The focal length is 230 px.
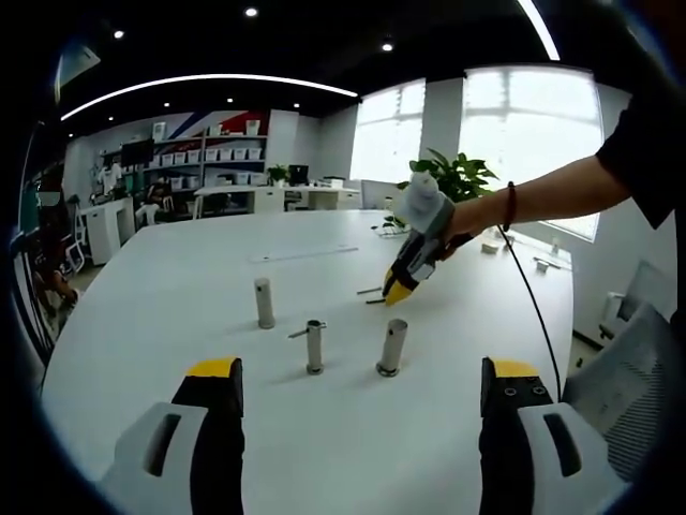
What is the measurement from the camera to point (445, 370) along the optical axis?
0.765 feet

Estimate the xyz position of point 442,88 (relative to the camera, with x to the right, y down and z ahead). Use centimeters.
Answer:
(122.7, -247.8, 240.1)

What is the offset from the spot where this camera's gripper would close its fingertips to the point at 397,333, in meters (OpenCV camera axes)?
(0.035, 0.009, 0.089)

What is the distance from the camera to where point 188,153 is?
3.609 metres

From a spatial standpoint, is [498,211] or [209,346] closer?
[209,346]

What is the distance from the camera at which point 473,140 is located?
2.278 metres

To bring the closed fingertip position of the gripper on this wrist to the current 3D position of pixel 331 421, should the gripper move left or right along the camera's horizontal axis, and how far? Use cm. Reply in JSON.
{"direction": "left", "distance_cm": 2.6}

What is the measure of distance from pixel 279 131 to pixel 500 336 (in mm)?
6033

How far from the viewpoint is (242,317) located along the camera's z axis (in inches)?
11.41

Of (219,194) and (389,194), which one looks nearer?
(389,194)

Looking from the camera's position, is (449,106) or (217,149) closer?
(449,106)

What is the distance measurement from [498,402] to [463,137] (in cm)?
312.8

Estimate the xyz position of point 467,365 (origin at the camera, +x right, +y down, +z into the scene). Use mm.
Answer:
(140, 131, 240)

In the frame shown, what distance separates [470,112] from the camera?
2.205 metres

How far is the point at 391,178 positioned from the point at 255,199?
2.221m

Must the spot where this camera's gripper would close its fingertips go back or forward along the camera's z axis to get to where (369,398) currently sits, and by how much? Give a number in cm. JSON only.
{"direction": "forward", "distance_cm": 7.8}

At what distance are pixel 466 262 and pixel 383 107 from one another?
4.179m

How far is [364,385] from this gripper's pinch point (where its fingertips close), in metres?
0.118

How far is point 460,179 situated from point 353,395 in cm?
82.7

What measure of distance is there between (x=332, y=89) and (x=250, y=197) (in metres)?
2.705

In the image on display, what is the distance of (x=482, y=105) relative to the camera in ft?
6.638

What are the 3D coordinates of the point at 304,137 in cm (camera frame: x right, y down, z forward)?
(-139.4, -331.3, 537.7)

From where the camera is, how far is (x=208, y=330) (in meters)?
0.246

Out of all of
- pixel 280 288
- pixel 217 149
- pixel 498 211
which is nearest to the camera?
pixel 498 211

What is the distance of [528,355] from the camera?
247 millimetres

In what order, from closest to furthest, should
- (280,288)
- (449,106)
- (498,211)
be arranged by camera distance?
1. (498,211)
2. (280,288)
3. (449,106)

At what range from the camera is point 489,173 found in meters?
0.702
